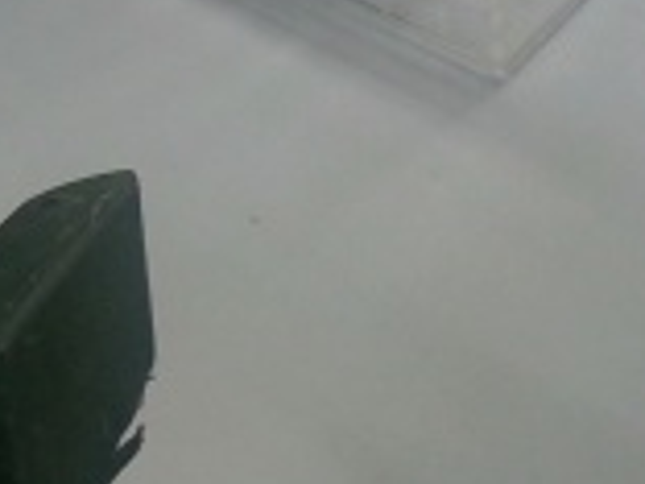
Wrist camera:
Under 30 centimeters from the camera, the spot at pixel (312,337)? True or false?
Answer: true
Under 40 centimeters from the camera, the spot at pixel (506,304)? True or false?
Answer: true
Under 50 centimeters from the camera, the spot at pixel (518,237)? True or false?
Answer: true
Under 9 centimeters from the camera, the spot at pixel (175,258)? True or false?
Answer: false
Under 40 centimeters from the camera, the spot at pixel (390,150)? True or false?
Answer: true
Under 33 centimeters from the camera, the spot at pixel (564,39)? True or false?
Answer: true
